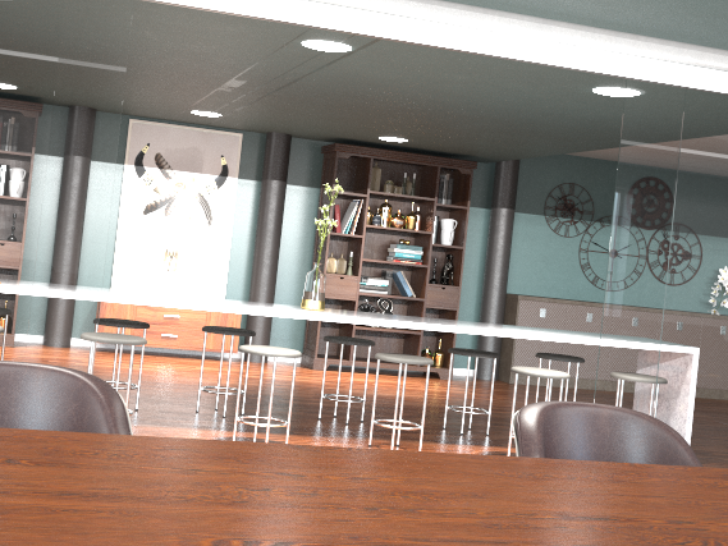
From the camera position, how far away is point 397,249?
10.2 m

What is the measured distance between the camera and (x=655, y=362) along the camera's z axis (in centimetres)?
478

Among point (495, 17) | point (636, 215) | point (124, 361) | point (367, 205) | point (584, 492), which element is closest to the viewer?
point (584, 492)

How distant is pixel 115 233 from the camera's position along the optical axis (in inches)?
387

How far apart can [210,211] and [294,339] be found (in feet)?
4.58

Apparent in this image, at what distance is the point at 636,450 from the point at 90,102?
8.02ft

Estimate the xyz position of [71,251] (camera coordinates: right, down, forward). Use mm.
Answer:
(-1052, -79, 4060)

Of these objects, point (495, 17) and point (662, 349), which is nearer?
point (495, 17)

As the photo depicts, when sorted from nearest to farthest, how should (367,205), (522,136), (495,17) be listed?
(495,17)
(522,136)
(367,205)

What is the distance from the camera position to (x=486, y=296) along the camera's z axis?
35.0 feet

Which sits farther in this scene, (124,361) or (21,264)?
(124,361)

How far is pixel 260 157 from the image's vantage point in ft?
33.3

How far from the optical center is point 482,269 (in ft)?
35.6

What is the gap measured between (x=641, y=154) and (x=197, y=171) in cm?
589

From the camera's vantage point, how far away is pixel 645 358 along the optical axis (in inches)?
188

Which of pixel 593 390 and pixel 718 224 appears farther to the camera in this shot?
pixel 593 390

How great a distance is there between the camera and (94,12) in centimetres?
405

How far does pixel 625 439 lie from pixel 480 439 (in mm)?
4499

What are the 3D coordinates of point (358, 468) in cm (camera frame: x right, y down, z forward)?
(-1, 30, 176)

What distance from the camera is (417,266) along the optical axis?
10.1 metres

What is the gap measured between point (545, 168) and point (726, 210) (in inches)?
244

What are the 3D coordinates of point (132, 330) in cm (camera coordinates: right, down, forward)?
(-195, 48, 955)

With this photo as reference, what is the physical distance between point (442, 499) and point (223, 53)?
4.74 meters
